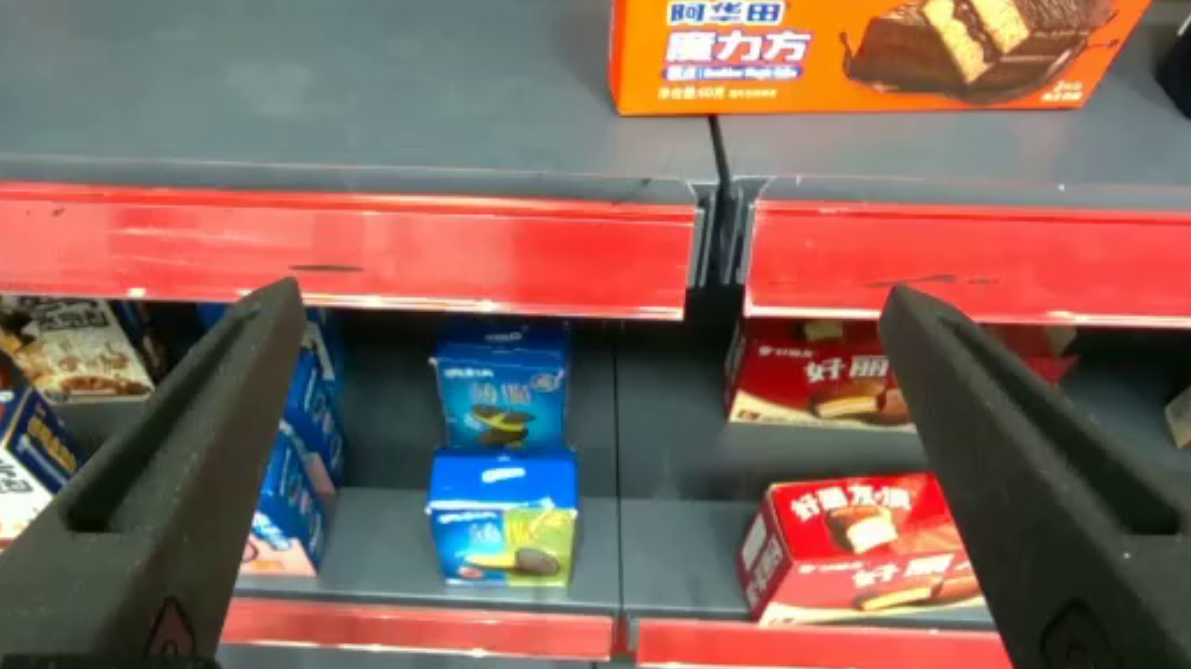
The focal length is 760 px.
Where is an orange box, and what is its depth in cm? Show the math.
Location: (875, 12)
Endpoints: (612, 14), (1141, 14)
Span in the image = 1141 − 612 = 529 px
Real span ≈ 18.2 cm
Distance = focal length × real span / span in the image = 760 × 18.2 / 529 = 26.1 cm
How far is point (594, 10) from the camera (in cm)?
33.7
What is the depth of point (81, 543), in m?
0.073
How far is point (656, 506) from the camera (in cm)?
63.6
